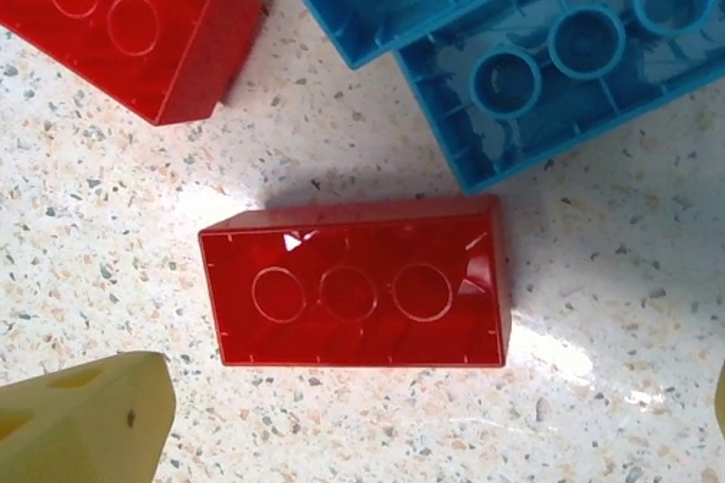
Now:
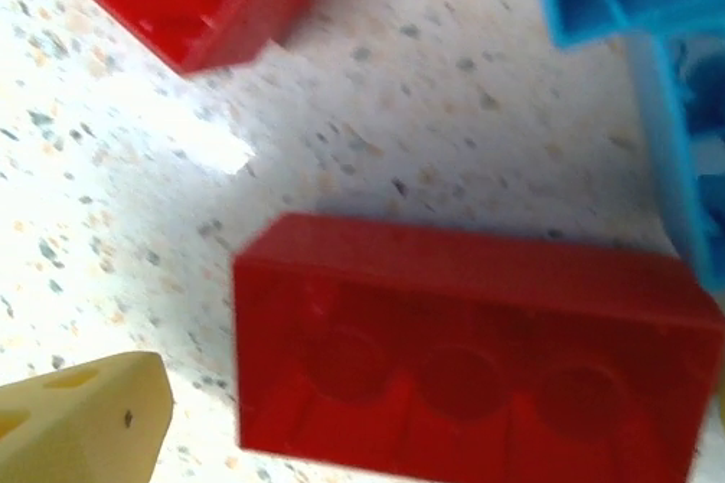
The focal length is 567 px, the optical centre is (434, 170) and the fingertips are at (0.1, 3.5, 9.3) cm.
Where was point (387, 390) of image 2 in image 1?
[305, 306]
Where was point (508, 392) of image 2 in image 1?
[377, 293]
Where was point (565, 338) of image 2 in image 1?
[403, 248]
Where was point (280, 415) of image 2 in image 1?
[244, 337]
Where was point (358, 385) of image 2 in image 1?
[289, 307]
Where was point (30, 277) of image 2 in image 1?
[97, 295]
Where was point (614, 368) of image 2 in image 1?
[437, 262]
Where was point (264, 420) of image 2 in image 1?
[235, 341]
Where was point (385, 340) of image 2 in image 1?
[299, 273]
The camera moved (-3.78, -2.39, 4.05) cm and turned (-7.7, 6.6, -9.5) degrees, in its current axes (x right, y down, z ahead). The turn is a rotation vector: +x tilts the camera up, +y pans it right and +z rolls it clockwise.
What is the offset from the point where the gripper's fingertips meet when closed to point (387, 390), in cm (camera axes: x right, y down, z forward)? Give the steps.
In image 1: (305, 306)
Lens distortion: small
Corrected for the turn = (305, 306) rotated by (7.7, -6.6, 9.5) degrees = (223, 202)
Disparity in y = 202 - 390 = -188 px
Pixels from centre = 202 - 170 = 32 px
Depth = (focal length * move down - pixels from centre * move ahead) / disparity = (567 * (-2.39) - 32 * 4.05) / (-188) = (-1355.13 - 129.6) / (-188) = -1484.73 / (-188) = 7.9 cm
Right of the camera = (x - centre x) * depth / focal length = (387 - 434) * 7.9 / 567 = -0.7 cm
Down from the camera = (y - centre y) * depth / focal length = (390 - 170) * 7.9 / 567 = 3.1 cm
From the fingertips = (right, down, depth) - fingertips = (-0.7, 3.1, 7.9) - (0.1, 3.5, 9.3) = (-0.8, -0.4, -1.4) cm
Between the fingers? yes
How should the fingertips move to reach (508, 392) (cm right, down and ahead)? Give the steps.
In image 1: (377, 293)
Lens distortion: small
Corrected for the turn = (377, 293) rotated by (7.7, -6.6, 9.5) degrees = (298, 200)
Disparity in x = 298 - 508 = -210 px
Pixels from centre = 298 - 434 = -136 px
Depth = (focal length * move right - pixels from centre * move ahead) / disparity = (567 * (-3.78) - (-136) * 4.05) / (-210) = (-2143.26 - (-550.8)) / (-210) = -1592.46 / (-210) = 7.6 cm
Right of the camera = (x - centre x) * depth / focal length = (508 - 434) * 7.6 / 567 = 1.0 cm
Down from the camera = (y - centre y) * depth / focal length = (392 - 170) * 7.6 / 567 = 3.0 cm
From the fingertips = (right, down, depth) - fingertips = (1.0, 3.0, 7.6) - (0.1, 3.5, 9.3) = (0.9, -0.5, -1.7) cm
Between the fingers? maybe
